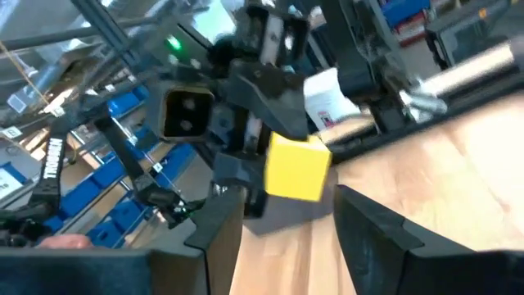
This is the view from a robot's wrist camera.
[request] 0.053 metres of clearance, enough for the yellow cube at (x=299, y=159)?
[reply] Yes.
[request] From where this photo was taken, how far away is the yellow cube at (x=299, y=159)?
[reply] 0.14 metres.
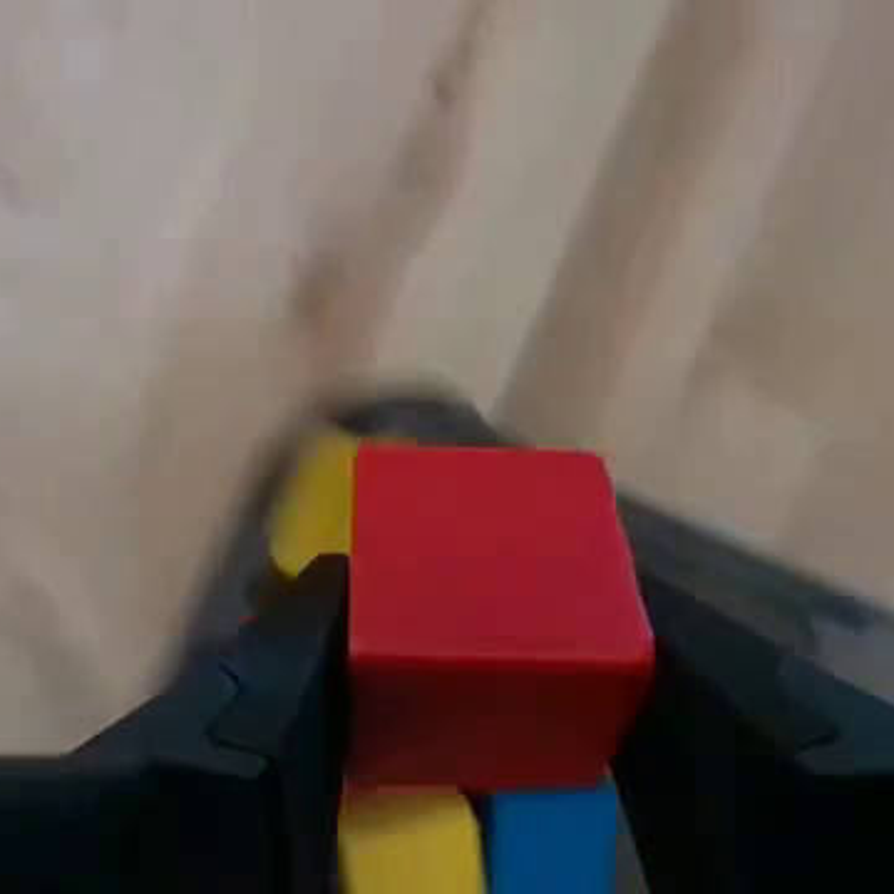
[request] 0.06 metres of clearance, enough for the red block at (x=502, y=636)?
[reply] Yes.
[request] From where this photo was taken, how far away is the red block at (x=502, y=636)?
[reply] 0.08 metres.
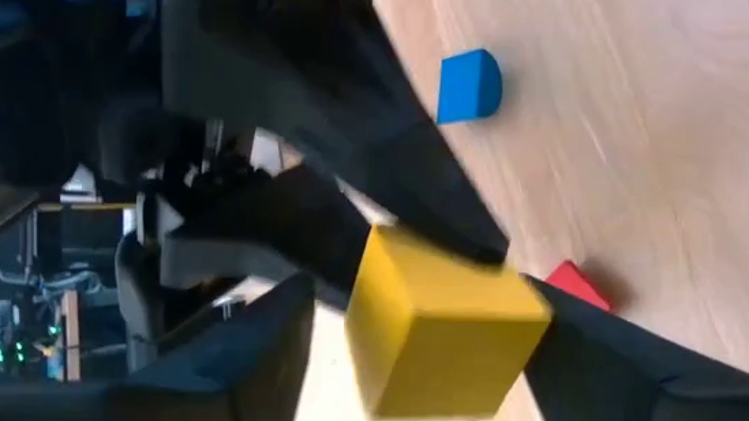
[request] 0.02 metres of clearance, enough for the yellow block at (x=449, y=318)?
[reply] No.
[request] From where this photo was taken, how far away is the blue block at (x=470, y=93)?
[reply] 0.24 metres.
